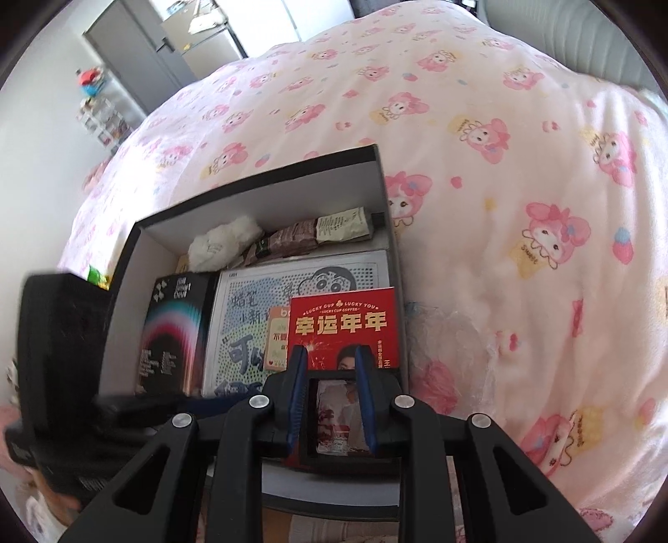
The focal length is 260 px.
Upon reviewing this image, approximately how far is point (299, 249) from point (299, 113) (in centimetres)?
32.2

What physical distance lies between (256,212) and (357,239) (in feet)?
0.333

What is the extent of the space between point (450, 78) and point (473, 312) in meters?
0.390

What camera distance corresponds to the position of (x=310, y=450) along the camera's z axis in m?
0.152

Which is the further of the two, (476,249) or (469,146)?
(469,146)

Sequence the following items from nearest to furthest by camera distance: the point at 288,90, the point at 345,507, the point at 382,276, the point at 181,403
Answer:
the point at 345,507
the point at 181,403
the point at 382,276
the point at 288,90

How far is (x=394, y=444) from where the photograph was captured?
6.4 cm

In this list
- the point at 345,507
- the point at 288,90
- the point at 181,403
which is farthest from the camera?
the point at 288,90

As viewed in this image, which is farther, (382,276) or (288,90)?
(288,90)

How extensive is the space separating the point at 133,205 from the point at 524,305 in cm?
69.1

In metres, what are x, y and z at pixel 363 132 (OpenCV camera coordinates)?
(0.047, -0.217, 0.317)

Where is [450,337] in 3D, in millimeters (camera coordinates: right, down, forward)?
(95, 41, 186)

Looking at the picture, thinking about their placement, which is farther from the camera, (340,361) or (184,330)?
(184,330)

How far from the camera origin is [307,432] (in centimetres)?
15.4

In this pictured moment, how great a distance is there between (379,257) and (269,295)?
10.1 centimetres

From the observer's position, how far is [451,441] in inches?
2.46

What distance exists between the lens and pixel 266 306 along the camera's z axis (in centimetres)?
22.0

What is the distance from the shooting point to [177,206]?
0.225 m

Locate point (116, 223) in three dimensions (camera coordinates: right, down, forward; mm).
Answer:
(-527, -154, 458)

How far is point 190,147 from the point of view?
18.36 inches

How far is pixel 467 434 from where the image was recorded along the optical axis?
0.061 m

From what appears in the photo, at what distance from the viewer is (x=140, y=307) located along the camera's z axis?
25.3cm

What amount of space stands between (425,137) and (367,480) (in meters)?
0.363
